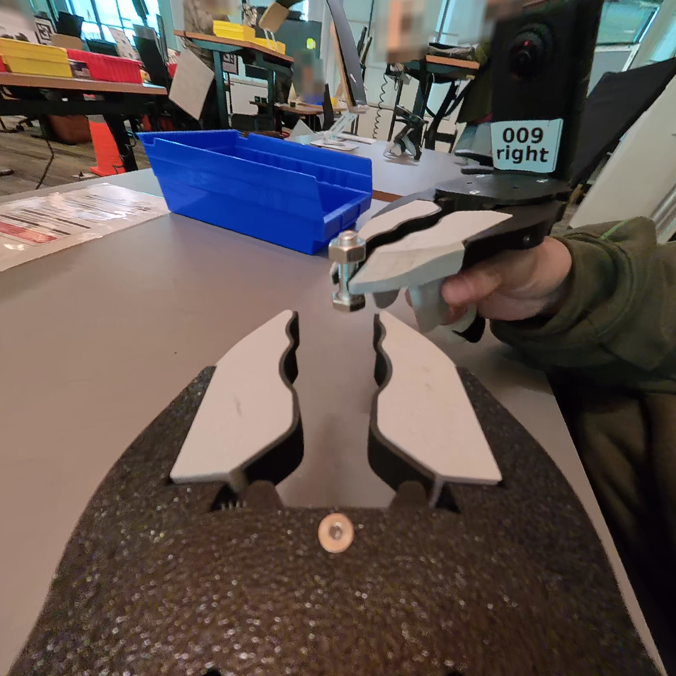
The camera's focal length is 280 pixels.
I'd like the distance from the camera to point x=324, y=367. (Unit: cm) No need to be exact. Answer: Point x=324, y=367 sits about 24 cm away.
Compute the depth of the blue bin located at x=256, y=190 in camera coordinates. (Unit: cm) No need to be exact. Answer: It's about 37 cm away.
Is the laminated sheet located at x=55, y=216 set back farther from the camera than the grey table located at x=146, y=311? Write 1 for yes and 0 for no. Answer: 1
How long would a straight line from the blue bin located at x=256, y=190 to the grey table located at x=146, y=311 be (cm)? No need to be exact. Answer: Close to 21 cm.
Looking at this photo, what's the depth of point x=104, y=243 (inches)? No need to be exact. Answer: The camera is 14 in from point x=104, y=243.
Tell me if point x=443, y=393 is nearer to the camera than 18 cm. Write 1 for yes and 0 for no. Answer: 1
